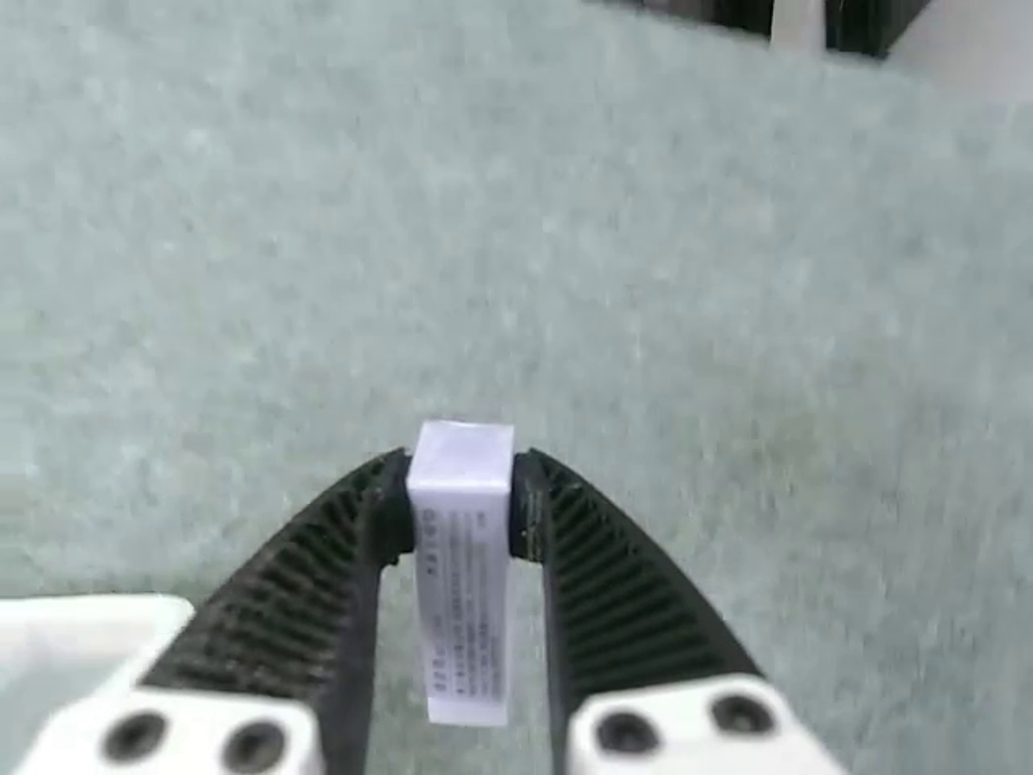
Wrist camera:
From the image, the width of the small white block is estimated at 1.7 cm.
